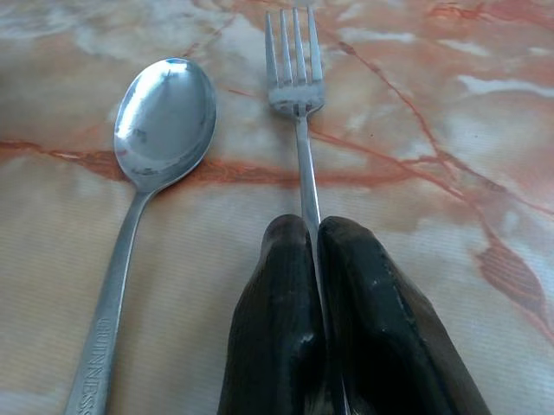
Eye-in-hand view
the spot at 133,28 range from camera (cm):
19.7
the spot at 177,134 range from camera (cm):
14.4
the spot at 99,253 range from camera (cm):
11.4
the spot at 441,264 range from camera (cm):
10.4
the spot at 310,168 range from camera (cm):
12.6
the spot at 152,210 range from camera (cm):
12.1
